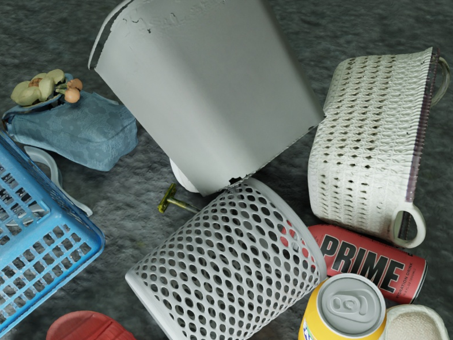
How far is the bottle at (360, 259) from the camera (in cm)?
66.5
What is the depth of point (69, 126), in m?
0.710
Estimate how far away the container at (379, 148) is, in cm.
67.9
